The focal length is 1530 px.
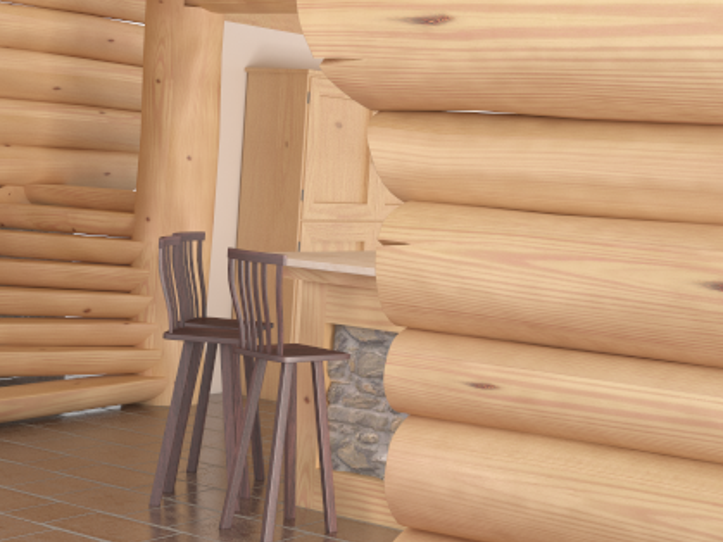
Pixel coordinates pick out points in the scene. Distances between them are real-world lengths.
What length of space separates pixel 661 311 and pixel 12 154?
24.2 ft

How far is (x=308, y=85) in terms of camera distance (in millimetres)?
10960

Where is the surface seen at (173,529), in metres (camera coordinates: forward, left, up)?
(7.23, 0.87, -1.20)

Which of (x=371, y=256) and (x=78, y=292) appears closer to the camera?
(x=371, y=256)

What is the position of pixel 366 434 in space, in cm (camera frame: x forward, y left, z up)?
(766, -3, -81)

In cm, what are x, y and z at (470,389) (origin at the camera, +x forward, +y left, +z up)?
(521, -37, -40)

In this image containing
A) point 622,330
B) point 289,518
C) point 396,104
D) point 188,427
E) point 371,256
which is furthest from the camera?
point 188,427

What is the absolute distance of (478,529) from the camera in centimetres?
522

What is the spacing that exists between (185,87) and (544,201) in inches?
229

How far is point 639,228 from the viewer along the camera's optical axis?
4.89m

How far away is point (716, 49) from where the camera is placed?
4.58 m

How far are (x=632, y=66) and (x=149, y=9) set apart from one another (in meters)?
6.42

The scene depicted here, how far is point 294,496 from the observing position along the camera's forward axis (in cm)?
753

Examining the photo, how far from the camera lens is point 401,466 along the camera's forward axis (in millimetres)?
5357

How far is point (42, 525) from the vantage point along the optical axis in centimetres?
716

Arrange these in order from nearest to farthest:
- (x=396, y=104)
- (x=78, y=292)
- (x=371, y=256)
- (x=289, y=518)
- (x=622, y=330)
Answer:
(x=622, y=330) < (x=396, y=104) < (x=289, y=518) < (x=371, y=256) < (x=78, y=292)

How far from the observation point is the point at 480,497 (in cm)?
516

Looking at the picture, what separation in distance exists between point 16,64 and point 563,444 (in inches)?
281

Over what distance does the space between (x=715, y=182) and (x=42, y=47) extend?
7.60 m

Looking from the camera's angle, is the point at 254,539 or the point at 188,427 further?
the point at 188,427

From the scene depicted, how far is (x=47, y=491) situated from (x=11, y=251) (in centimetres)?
331

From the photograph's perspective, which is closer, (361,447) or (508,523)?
(508,523)

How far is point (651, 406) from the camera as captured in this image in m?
4.80
